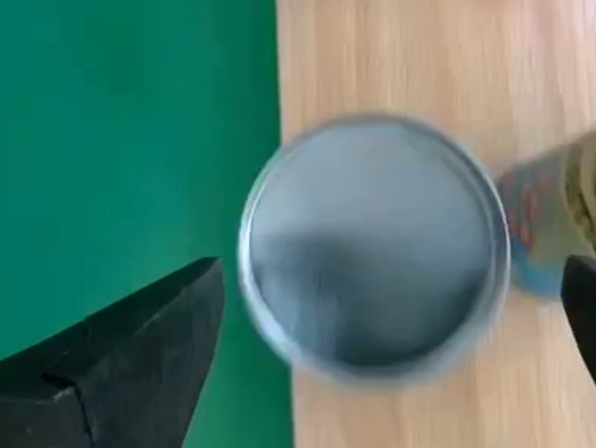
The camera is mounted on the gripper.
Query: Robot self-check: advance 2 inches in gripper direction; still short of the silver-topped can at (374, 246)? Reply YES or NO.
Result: NO
